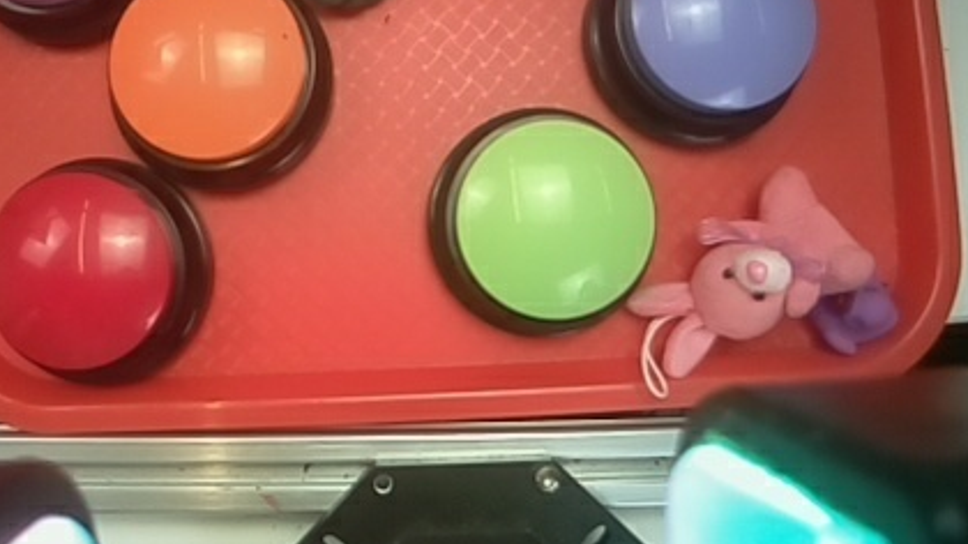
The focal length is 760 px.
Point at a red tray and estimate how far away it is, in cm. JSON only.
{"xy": [390, 369], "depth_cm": 29.4}
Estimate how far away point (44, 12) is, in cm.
28.9
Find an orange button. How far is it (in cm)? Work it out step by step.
Pixel: (215, 68)
Edges: (109, 74), (330, 74)
Size in pixels = 330 - 109 = 221 px
True size ~ 8.1 cm
Distance from the camera = focal length * true size / size in pixels = 760 * 8.1 / 221 = 27.9 cm
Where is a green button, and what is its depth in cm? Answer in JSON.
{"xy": [554, 217], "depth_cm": 26.9}
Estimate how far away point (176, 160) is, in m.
0.278
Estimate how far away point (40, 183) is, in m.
0.273
